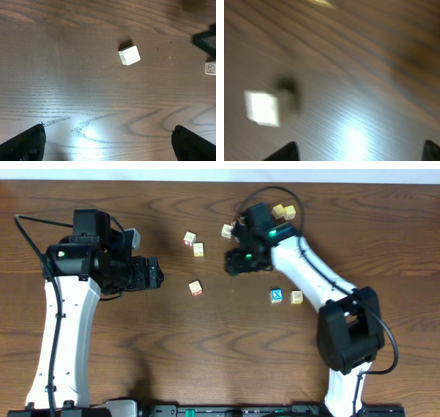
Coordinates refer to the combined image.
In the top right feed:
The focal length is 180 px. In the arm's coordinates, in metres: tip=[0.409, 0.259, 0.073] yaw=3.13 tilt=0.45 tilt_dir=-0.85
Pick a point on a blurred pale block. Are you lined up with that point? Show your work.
Blurred pale block: at (263, 107)
Going straight down, the gripper lands at: (383, 118)
Offset right in the picture ≈ -0.116 m
Offset up in the picture ≈ 0.009 m
Picture right, in the arm's axes = (cos(yaw), sin(yaw)) = (cos(3.13), sin(3.13)) = (-1.000, 0.012)
Picture up, in the arm's axes = (-sin(yaw), cos(yaw)) = (-0.012, -1.000)
Move = offset right * picture right + offset up * picture up = -0.116 * (-1.000, 0.012) + 0.009 * (-0.012, -1.000) = (0.116, -0.010) m
Target = tip + move = (0.409, 0.259) + (0.116, -0.010) = (0.525, 0.249) m
Length of the move = sqrt(0.116^2 + (-0.010)^2) = 0.116 m
Lined up (within 0.02 m)? 0.116 >= 0.02, so no
